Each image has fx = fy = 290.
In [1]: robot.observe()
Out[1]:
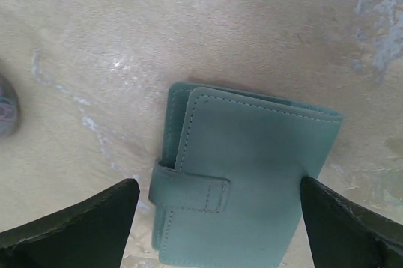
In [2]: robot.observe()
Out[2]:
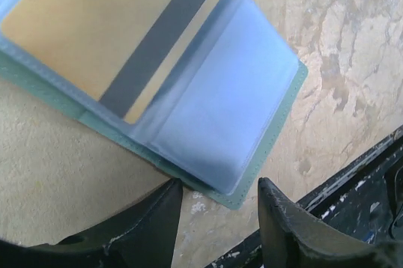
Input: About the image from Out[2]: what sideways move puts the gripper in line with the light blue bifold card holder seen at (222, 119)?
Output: right by 0.2 centimetres
